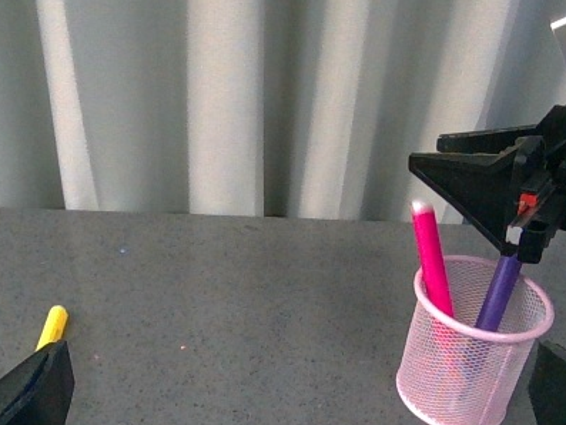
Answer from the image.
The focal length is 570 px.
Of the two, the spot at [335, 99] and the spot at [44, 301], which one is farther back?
spot at [335, 99]
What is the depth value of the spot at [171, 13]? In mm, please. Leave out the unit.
586
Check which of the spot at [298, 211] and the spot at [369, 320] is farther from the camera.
spot at [298, 211]
